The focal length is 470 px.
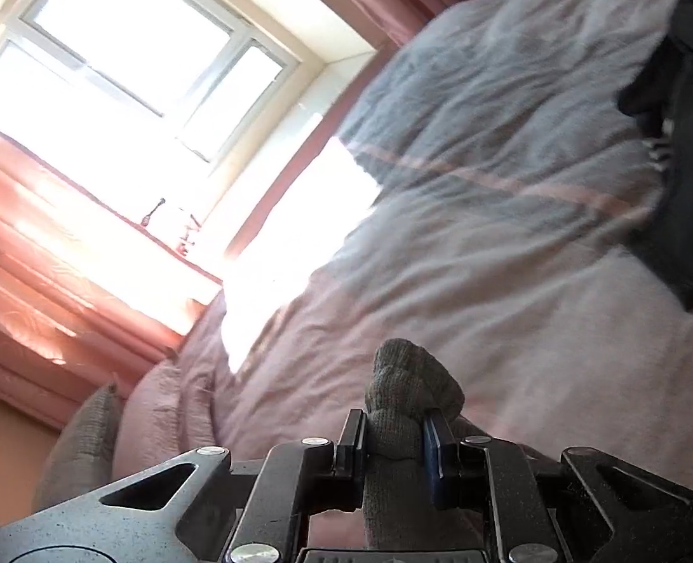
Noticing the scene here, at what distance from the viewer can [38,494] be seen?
0.861 meters

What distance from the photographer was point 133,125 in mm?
2225

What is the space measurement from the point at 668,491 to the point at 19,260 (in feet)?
6.502

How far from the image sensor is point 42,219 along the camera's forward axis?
5.041 feet

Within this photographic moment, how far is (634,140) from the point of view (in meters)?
0.485

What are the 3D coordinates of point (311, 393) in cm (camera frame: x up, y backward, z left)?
(-18.1, -75.5, 5.9)

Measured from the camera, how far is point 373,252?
0.819 m

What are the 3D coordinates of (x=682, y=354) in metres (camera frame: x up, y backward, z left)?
(-0.060, -0.323, -0.283)

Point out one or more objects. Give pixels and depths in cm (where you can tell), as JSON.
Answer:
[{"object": "grey pillow", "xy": [82, 437], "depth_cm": 87.7}, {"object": "grey blanket", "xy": [490, 88], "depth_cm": 79.4}, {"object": "bright window", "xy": [127, 36]}, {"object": "grey pants", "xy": [410, 373]}]

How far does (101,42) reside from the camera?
6.715 ft

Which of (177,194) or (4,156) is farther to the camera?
(177,194)

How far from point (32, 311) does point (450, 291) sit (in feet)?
5.707

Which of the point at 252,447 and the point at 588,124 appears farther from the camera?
the point at 252,447

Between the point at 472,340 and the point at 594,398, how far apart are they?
189mm

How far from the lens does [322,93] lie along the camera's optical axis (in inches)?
81.27

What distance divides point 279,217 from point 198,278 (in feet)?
2.244

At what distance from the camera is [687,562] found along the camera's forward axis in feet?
0.140

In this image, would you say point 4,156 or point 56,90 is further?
point 56,90
